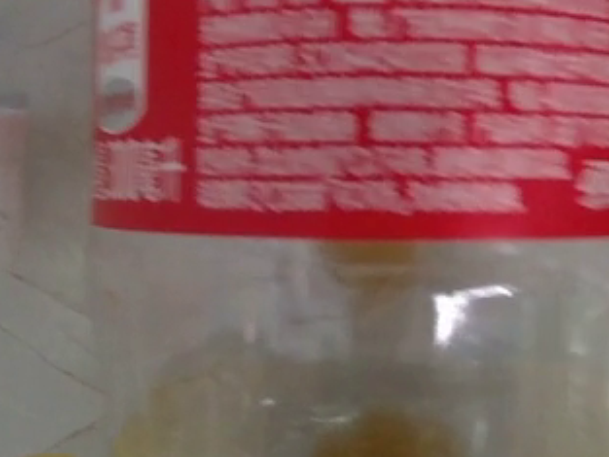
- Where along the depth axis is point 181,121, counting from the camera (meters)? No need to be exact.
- Roughly 0.07 m.
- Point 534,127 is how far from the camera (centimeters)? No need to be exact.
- It's about 7 cm away.
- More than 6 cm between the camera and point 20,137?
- yes
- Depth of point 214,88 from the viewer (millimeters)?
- The depth is 71 mm.
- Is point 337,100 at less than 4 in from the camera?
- yes
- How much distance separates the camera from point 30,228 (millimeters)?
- About 117 mm.
